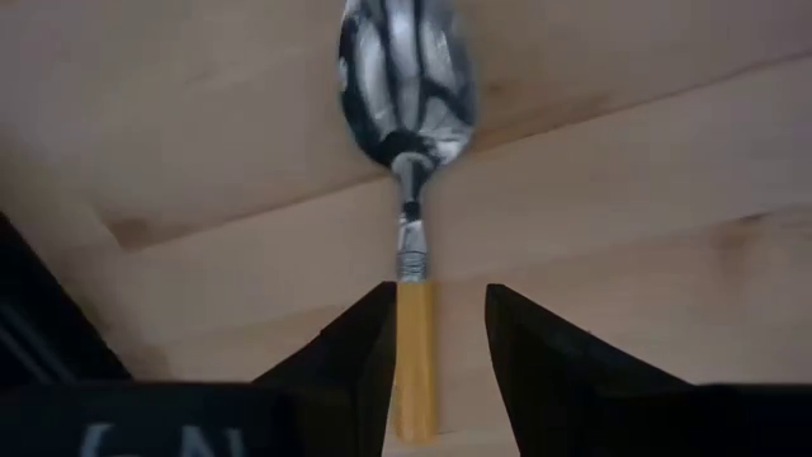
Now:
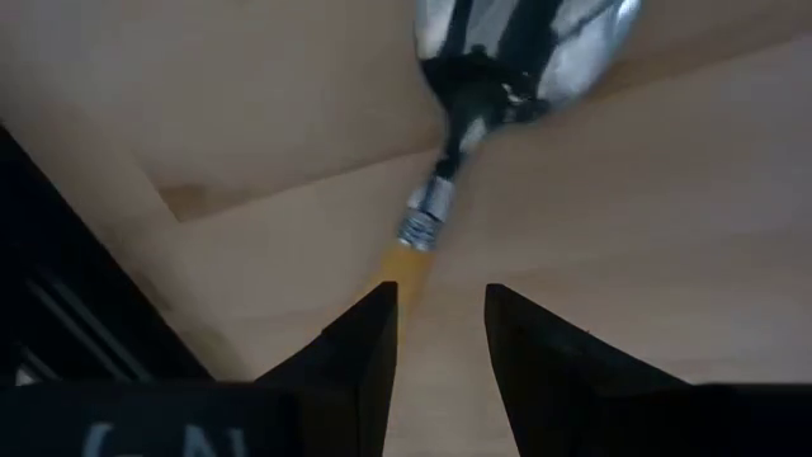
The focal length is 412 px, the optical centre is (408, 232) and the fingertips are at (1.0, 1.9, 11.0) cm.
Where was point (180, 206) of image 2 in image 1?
[125, 238]
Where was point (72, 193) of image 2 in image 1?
[25, 226]
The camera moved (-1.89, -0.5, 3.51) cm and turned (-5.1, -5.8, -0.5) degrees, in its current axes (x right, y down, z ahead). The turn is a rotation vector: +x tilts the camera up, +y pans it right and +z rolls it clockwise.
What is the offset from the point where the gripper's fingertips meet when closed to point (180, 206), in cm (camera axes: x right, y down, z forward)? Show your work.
In image 1: (125, 238)
Lens distortion: small
Corrected for the turn = (125, 238) rotated by (5.1, 5.8, 0.5) degrees = (182, 200)
Parallax in y = 200 − 206 = -6 px, too small to triangulate
Depth ≈ 14.5 cm
Right of the camera = (x − centre x) × depth / focal length = (180 − 408) × 14.5 / 412 = -8.0 cm
Down from the camera = (y − centre y) × depth / focal length = (206 − 232) × 14.5 / 412 = -0.9 cm
Offset = (right, down, depth) − fingertips = (-8.0, -0.9, 14.5) − (1.0, 1.9, 11.0) = (-9.0, -2.8, 3.5) cm
Would the fingertips close on that exact spot? no
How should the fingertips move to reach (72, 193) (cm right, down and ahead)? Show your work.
In image 1: (25, 226)
Lens distortion: small
Corrected for the turn = (25, 226) rotated by (5.1, 5.8, 0.5) degrees = (95, 188)
Parallax in x = 95 − 72 = 23 px
Pixels from centre = 95 − 408 = -313 px
Depth = (focal length × move right − pixels from centre × move ahead) / parallax = (412 × (-1.89) − (-313) × 3.51) / 23 = (-778.68 − (-1098.63)) / 23 = 319.95 / 23 = 13.9 cm
Right of the camera ≈ -11.5 cm
Down from the camera ≈ -1.3 cm
Offset = (right, down, depth) − fingertips = (-11.5, -1.3, 13.9) − (1.0, 1.9, 11.0) = (-12.5, -3.2, 2.9) cm
Would the fingertips close on that exact spot? no
